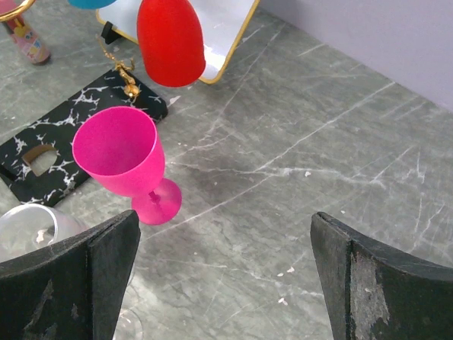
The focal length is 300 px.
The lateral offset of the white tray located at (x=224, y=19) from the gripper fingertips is 0.017 m to the left.
